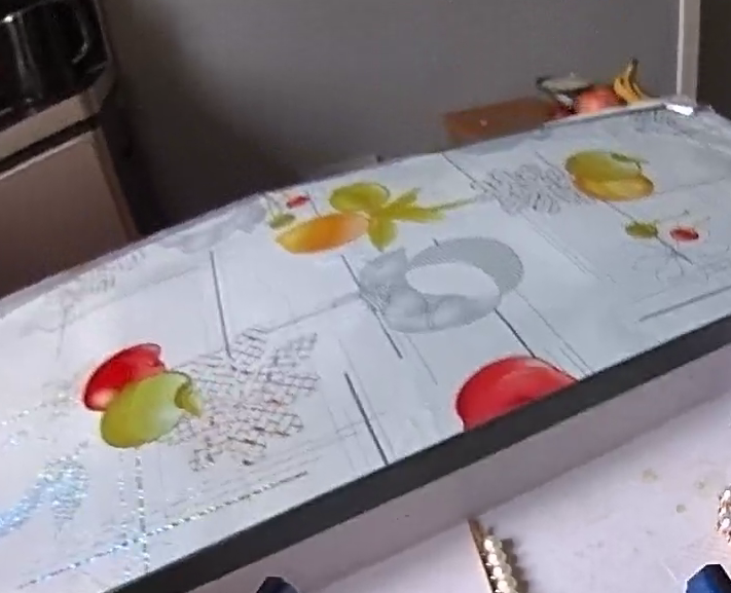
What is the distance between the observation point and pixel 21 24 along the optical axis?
89.8 centimetres

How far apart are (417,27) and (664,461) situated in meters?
1.233

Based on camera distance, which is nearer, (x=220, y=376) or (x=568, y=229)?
(x=220, y=376)

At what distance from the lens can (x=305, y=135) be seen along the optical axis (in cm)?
133.1

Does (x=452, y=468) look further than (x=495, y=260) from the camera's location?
No

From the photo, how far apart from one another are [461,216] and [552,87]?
3.161 feet

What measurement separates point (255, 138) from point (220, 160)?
8.6 centimetres

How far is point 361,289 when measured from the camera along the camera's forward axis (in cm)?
35.0

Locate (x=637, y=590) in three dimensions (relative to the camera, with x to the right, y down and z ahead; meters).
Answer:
(0.084, 0.091, 0.168)

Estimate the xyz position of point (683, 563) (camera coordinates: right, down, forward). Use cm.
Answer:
(10.1, 8.4, 17.1)

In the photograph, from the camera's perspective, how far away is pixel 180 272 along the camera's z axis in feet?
1.367

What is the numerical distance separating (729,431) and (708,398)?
1.7 centimetres

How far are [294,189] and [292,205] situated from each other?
23mm

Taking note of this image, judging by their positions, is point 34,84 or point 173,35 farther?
point 173,35

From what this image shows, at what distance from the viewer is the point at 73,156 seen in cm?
86.5

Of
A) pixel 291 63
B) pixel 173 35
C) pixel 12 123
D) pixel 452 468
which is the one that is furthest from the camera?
pixel 291 63

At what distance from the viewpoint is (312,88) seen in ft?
4.195

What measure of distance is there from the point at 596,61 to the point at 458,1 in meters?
0.385

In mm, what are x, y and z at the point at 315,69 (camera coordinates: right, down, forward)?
(-119, -473, 1260)

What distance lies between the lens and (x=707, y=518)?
7.20 inches

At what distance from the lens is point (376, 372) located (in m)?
0.289

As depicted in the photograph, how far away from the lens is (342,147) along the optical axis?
1.365 m

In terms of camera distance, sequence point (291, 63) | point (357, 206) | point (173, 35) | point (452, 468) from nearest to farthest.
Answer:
point (452, 468)
point (357, 206)
point (173, 35)
point (291, 63)
